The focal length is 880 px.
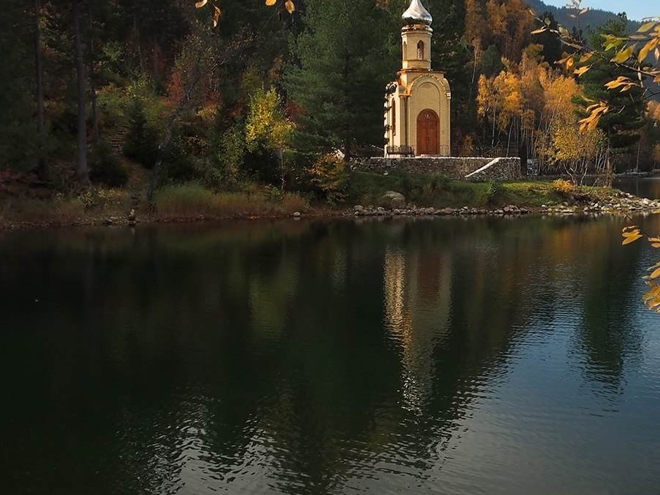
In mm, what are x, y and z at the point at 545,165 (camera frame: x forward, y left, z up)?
(75926, -18982, 7181)

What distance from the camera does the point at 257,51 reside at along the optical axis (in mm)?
59705

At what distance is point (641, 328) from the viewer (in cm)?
1825

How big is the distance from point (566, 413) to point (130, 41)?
155 ft

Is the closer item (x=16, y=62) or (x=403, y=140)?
(x=16, y=62)

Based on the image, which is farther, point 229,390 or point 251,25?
point 251,25

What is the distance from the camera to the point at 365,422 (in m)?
12.6

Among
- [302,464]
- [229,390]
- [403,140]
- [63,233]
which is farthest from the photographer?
[403,140]

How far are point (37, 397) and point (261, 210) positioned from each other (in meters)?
30.2

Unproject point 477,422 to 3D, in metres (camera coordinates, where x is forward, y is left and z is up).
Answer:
(12.53, -2.14, -2.52)

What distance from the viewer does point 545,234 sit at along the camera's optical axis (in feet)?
129

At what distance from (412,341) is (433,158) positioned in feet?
131

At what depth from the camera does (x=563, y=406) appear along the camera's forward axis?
13229 millimetres

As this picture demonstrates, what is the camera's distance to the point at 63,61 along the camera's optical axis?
44.6 m

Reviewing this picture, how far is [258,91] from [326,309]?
28.2 meters

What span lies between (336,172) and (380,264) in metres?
19.2

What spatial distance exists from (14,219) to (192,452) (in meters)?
28.4

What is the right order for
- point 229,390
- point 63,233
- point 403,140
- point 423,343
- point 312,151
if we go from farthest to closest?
point 403,140, point 312,151, point 63,233, point 423,343, point 229,390

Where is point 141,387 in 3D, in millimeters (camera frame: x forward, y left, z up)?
(14445, 2987, -2252)

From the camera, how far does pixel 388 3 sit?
66330 mm

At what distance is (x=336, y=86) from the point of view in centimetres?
4822

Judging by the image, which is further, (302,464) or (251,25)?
(251,25)

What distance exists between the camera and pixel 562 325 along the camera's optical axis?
18829 mm
